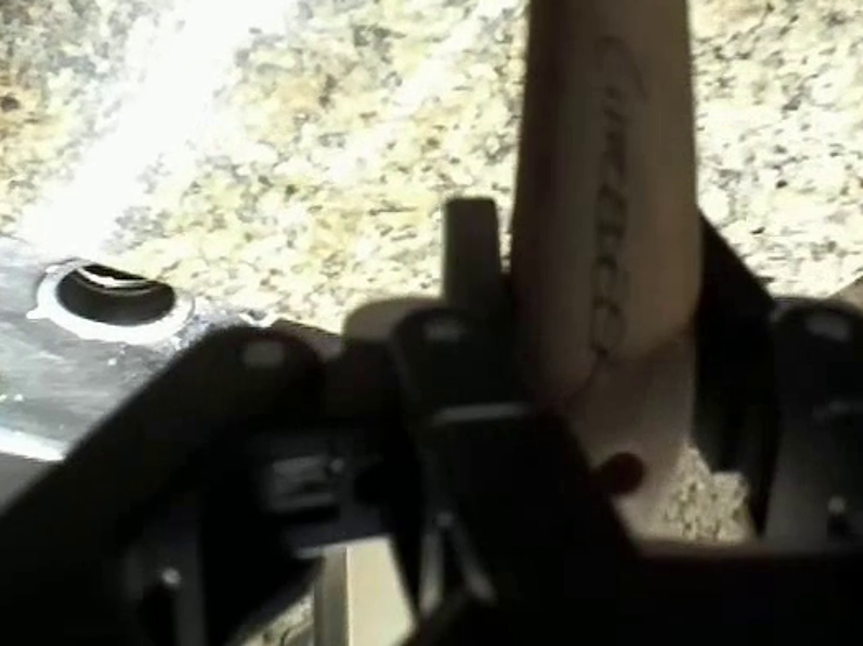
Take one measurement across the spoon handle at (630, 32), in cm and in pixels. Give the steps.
Physical size ≈ 1.9 cm
Endpoints: (530, 32), (687, 32)
Apparent size = 687 - 530 = 157 px
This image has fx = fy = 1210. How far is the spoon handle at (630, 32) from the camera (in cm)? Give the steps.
Distance from the camera = focal length * physical size / apparent size = 1210 * 1.9 / 157 = 14.6 cm
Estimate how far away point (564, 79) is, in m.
0.14
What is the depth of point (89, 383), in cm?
101.3
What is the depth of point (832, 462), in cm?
10.6
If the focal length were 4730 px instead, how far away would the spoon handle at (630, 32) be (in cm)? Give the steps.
Distance from the camera = focal length * physical size / apparent size = 4730 * 1.9 / 157 = 57.2 cm
